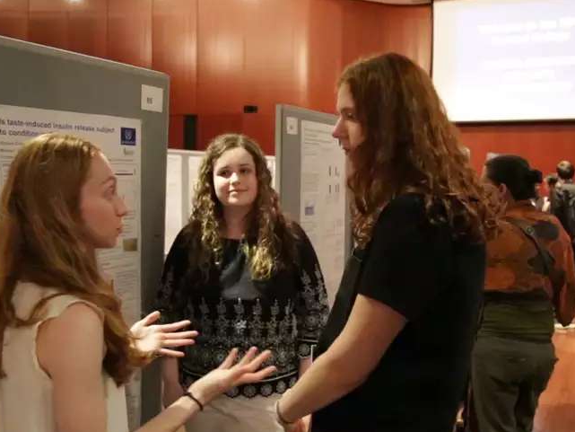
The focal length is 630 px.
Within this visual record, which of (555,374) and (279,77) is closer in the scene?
(555,374)

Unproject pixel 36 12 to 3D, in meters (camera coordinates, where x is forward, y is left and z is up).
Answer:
(8.25, 3.31, 2.68)

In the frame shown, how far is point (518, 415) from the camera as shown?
2.34m

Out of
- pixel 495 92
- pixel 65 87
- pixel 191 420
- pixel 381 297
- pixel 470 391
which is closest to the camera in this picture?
pixel 381 297

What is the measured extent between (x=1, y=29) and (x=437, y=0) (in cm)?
547

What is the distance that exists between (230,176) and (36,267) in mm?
929

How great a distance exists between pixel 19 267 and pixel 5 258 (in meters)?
0.03

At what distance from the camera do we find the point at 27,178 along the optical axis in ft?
3.38

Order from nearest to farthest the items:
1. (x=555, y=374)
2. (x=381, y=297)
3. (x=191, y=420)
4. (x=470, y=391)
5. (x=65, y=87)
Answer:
(x=381, y=297) → (x=65, y=87) → (x=191, y=420) → (x=470, y=391) → (x=555, y=374)

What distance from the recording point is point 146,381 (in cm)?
183

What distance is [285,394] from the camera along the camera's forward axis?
1254mm

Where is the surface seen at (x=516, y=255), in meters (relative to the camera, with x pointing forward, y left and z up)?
(2.18, -0.79, -0.14)

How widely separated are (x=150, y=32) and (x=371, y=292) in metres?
7.79

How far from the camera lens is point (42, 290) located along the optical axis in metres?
0.99

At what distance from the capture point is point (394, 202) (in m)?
1.06

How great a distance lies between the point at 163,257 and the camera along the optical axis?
1894 millimetres

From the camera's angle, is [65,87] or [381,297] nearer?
[381,297]

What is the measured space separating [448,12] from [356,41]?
3.80ft

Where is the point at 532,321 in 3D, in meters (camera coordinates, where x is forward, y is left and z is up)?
(2.25, -0.87, -0.37)

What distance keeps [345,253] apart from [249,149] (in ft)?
4.48

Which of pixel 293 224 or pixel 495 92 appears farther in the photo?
pixel 495 92

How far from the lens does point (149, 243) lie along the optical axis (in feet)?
5.91

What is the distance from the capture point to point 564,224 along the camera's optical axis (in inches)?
211
